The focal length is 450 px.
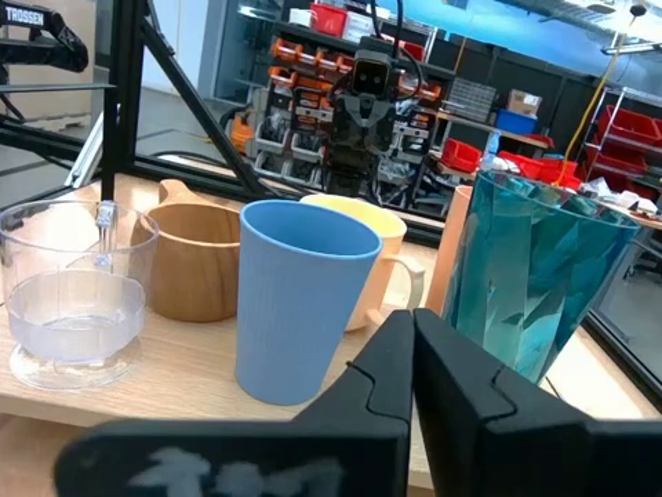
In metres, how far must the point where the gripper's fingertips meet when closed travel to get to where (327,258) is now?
0.116

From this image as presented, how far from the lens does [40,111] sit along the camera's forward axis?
362.0 cm

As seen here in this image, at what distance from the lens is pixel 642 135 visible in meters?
3.521

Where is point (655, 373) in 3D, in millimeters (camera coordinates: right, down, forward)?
(360, 139, 463)

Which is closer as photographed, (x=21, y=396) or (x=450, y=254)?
(x=21, y=396)

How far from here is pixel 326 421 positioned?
0.184ft

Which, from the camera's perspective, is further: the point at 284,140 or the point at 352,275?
the point at 284,140

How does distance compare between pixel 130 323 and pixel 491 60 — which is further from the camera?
pixel 491 60

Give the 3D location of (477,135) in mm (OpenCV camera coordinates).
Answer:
(1200, -917, 3553)

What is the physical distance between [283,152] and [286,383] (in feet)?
6.844

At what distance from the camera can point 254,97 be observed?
2.481 m

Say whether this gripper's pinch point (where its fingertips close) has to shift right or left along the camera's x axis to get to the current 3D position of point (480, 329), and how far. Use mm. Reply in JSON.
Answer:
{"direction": "right", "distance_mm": 63}

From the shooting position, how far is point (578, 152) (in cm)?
368.2

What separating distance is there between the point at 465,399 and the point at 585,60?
4.932 metres

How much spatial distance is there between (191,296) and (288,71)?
7.254ft

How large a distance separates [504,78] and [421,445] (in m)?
4.267

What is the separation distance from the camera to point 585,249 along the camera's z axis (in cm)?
20.5

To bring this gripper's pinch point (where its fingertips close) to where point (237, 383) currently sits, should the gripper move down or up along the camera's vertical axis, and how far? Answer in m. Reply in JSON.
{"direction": "down", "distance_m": 0.064}

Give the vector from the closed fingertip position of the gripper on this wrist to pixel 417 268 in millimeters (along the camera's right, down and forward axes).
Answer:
(43, -5, 209)

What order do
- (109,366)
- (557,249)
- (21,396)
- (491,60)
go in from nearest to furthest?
(557,249), (21,396), (109,366), (491,60)

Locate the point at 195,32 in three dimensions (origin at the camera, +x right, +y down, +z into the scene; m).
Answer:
(-1.372, -2.198, 4.649)

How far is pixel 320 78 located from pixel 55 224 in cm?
219.6

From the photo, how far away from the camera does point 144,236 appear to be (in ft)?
0.921

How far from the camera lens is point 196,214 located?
0.371 metres

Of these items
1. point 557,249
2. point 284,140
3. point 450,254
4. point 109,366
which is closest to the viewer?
point 557,249

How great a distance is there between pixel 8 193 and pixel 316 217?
9.841 feet

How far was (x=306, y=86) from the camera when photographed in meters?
2.293
